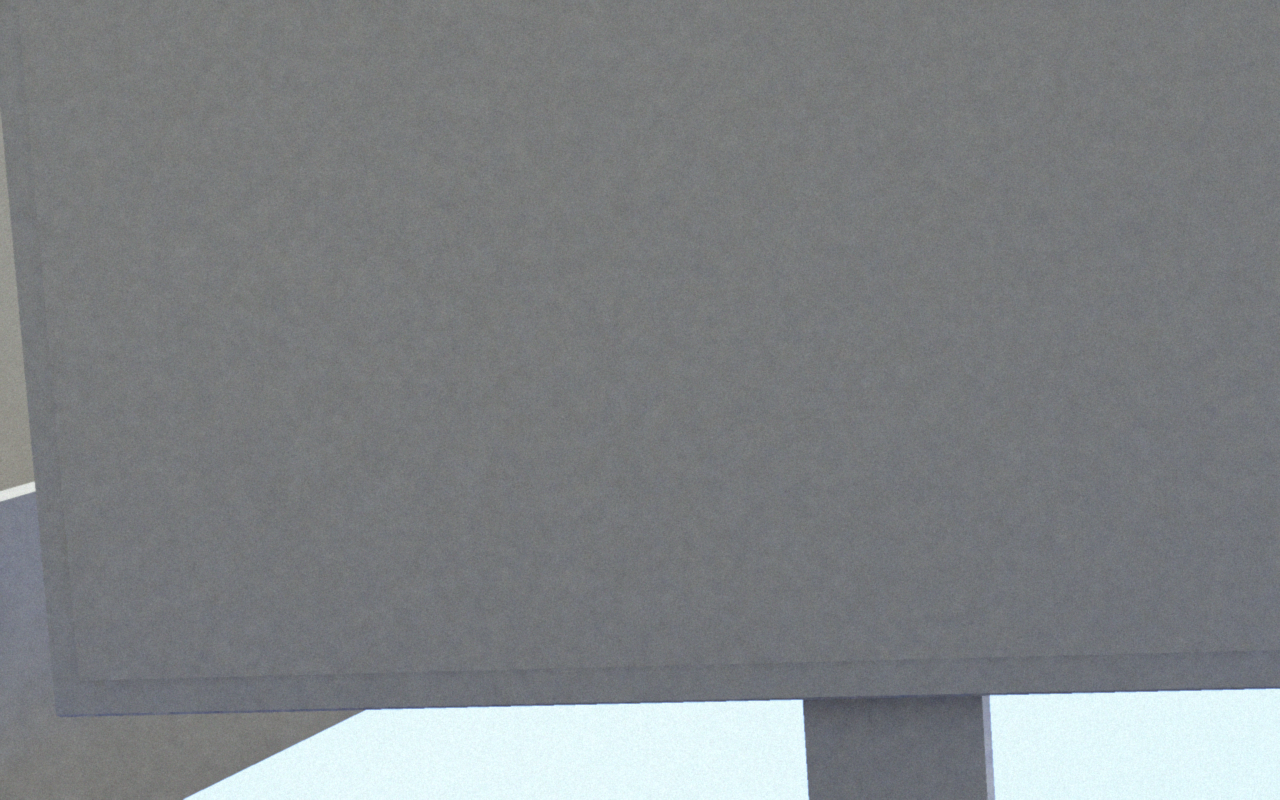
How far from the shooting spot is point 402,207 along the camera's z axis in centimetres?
95.9

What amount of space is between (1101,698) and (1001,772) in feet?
0.47

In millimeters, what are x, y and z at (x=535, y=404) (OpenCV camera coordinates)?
(-32, 1, 959)

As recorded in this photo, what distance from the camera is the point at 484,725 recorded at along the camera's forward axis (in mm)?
1532

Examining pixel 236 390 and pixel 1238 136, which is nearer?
pixel 1238 136

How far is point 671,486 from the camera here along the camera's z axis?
3.131ft

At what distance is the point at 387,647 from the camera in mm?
978

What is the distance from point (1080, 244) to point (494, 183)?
177 millimetres

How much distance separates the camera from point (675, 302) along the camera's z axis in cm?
94.7

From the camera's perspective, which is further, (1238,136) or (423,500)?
(423,500)

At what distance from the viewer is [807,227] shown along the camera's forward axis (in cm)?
93.6

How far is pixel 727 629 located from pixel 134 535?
0.624 feet

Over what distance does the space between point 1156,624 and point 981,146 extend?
0.493ft

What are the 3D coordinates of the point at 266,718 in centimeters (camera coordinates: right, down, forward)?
(-20.2, 17.2, 170.3)

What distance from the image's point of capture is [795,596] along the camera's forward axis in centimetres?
95.1

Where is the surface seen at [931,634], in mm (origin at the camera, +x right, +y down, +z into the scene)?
(87, 70, 945)

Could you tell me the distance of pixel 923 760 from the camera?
961mm

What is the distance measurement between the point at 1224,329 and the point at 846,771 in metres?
0.18

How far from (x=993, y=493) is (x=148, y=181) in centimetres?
27.6

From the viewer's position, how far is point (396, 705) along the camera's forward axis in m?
0.98
